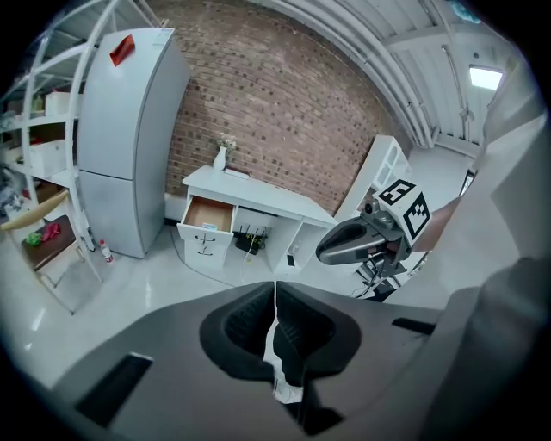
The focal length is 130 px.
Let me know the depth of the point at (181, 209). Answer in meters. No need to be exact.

1.3 m

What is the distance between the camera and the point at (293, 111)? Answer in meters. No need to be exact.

1.2 m

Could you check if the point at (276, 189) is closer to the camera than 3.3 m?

yes

